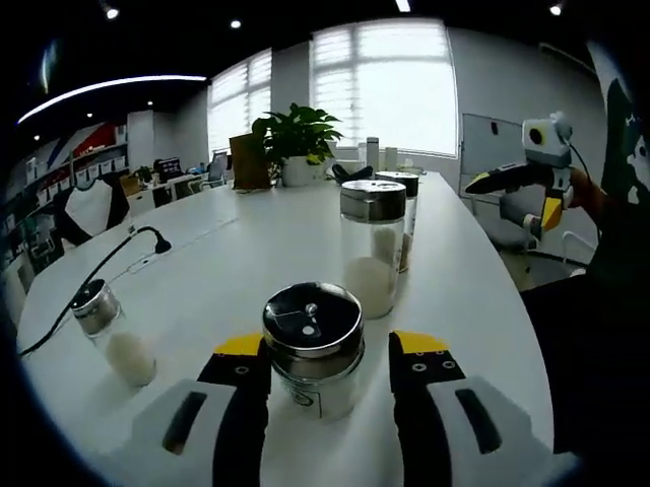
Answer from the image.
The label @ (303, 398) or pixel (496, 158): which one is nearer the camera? label @ (303, 398)
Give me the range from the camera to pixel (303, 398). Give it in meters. 0.083
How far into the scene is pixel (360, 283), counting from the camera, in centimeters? 17.6
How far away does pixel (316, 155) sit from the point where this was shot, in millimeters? 860
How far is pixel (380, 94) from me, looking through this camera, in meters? 1.922
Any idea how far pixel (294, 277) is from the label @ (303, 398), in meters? 0.184
